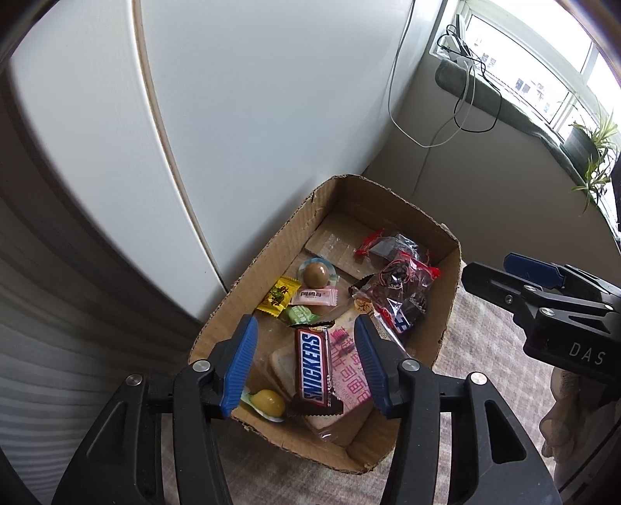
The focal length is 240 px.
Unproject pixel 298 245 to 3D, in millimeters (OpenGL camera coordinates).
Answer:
(-8, 14, -257)

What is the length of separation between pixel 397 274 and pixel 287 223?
4.38 inches

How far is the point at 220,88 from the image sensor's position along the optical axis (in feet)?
0.269

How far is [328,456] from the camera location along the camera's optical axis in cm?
14.2

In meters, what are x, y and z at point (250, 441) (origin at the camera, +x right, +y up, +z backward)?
(-0.052, -0.171, -0.171)

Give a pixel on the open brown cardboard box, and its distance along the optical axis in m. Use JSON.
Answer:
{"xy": [446, 272], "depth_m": 0.241}

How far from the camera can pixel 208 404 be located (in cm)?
6.0

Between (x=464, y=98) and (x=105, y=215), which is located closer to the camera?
(x=105, y=215)

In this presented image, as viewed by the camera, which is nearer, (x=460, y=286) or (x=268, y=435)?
(x=268, y=435)

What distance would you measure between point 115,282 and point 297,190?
0.244 metres

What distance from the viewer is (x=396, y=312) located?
0.209 metres

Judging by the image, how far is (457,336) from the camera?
0.804ft

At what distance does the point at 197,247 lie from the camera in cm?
13.3

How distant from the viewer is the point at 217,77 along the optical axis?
7.6 cm

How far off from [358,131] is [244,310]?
0.289 metres

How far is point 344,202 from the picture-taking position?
296 millimetres

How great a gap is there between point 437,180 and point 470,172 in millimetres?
109

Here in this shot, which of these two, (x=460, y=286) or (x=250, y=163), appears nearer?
(x=250, y=163)
